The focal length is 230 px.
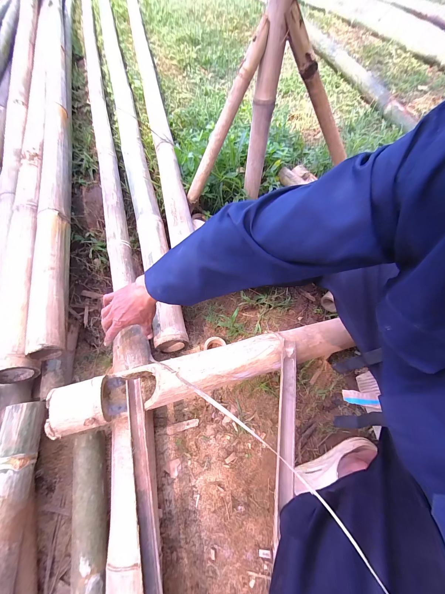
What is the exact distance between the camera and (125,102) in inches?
41.65

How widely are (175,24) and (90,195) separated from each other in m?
1.57

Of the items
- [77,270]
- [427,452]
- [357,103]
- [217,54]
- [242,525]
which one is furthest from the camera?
[217,54]

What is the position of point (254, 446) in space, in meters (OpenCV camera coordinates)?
(0.079, 0.366, 0.561)

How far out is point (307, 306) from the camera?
75.5 cm

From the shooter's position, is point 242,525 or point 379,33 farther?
point 379,33

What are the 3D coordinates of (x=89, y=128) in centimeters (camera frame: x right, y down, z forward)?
(-58.9, -74.6, 101.1)

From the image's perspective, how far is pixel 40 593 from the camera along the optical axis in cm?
40.1

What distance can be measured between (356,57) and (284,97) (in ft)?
1.78

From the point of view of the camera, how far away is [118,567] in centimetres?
37.5

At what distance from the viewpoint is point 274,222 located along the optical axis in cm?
26.6

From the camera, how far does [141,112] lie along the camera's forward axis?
3.358ft

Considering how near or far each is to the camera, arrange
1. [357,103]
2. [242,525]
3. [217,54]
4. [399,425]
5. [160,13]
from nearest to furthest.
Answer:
[399,425]
[242,525]
[357,103]
[217,54]
[160,13]

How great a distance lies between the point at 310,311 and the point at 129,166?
0.80 meters

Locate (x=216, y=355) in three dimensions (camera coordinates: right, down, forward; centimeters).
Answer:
(-1.3, 13.3, 51.6)

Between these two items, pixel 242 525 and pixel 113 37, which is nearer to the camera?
pixel 242 525

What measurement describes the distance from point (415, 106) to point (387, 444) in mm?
1548

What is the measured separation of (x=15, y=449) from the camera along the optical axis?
0.41 meters

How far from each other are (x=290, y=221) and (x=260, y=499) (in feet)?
1.94

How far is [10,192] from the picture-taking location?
0.70 metres

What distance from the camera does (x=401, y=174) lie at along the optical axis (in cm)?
17.5

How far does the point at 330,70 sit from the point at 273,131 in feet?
2.63

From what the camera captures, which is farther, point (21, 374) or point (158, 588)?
point (21, 374)
